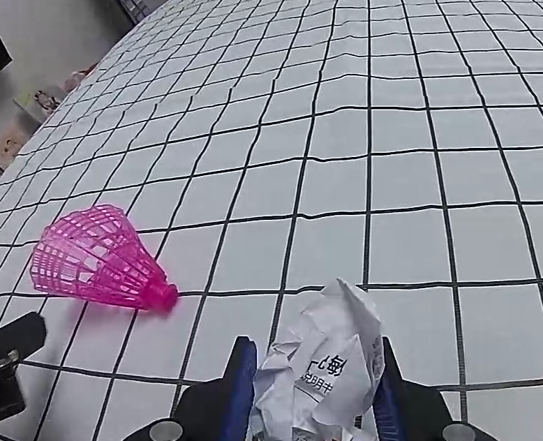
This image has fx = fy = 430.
### Relative to the spot at pixel (x=482, y=253), how far back does the spot at pixel (x=4, y=137) sit in meters? Number only.
0.981

### How far does the camera sit from the crumpled white paper ball near (x=320, y=393) in meters? Number only.
0.100

### Okay, the spot at pixel (x=39, y=188) versus the spot at pixel (x=268, y=429): which one's closer to the camera?
spot at pixel (x=268, y=429)

### What depth does the camera see the spot at pixel (x=279, y=439) at in meters? Number only.
0.100

### Distance, the crumpled white paper ball near (x=320, y=393) to the spot at pixel (x=15, y=3) in meters? Number only.
1.739

### Let me know the depth of the spot at pixel (x=82, y=438). Use meters. Number only.
0.164

### Tell me how far into the scene the spot at pixel (x=15, y=3) sits, measured from the camera. Use meters. Number only.
1.245

### What's the spatial distance between the spot at pixel (x=279, y=439) and the spot at pixel (x=4, y=137) in meters? Number only.
1.395

